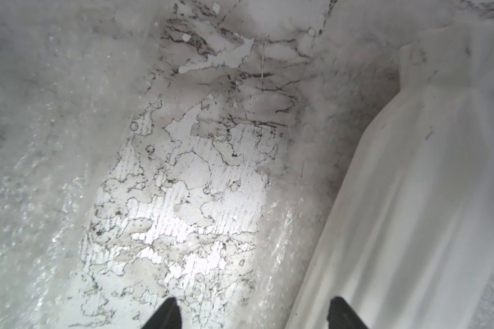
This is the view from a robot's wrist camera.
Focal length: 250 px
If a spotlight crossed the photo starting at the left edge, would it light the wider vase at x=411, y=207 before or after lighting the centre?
after

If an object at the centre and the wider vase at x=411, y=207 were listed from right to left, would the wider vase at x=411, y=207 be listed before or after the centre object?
before

